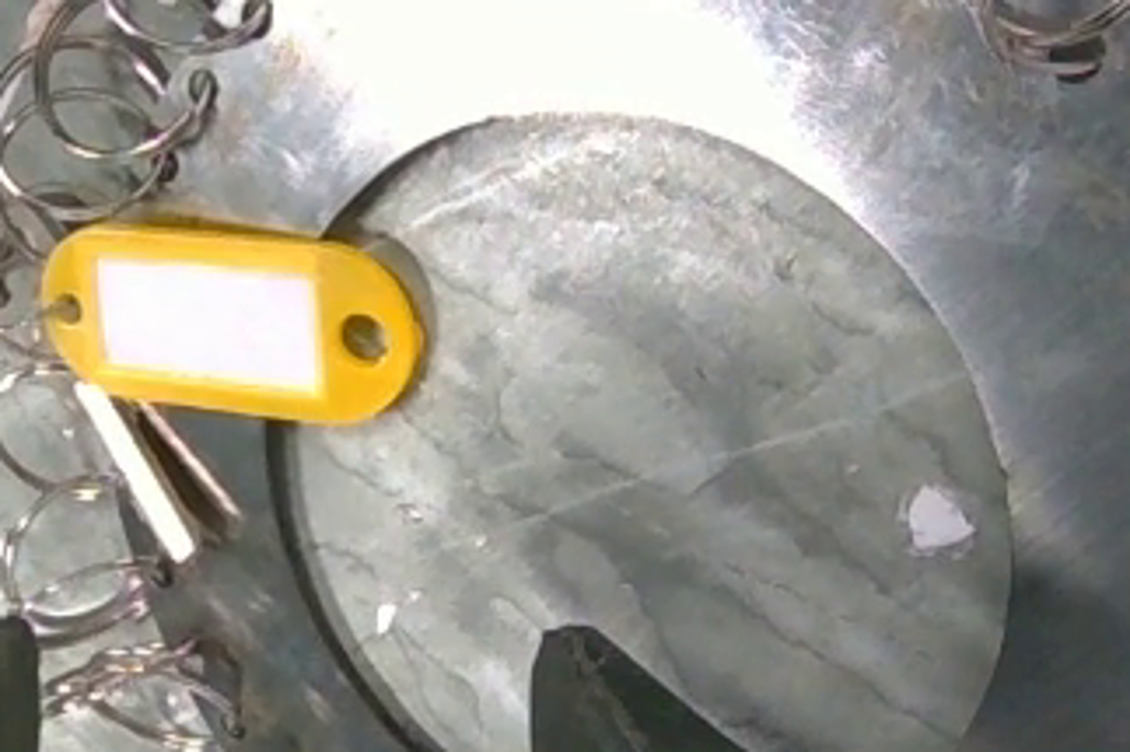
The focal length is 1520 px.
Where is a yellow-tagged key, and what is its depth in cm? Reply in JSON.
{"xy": [232, 320], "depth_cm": 17.7}
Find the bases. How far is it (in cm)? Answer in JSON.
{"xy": [1124, 470], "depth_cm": 13.3}
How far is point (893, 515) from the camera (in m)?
0.148
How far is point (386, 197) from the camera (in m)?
0.171
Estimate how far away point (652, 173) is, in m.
0.153
